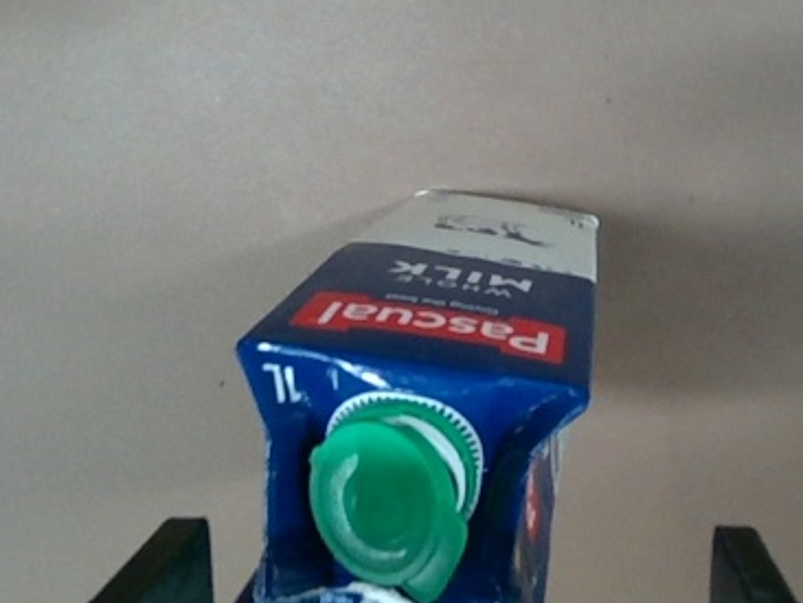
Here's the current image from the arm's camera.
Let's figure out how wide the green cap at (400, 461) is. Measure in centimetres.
3.0
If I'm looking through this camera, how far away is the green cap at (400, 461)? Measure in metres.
0.150
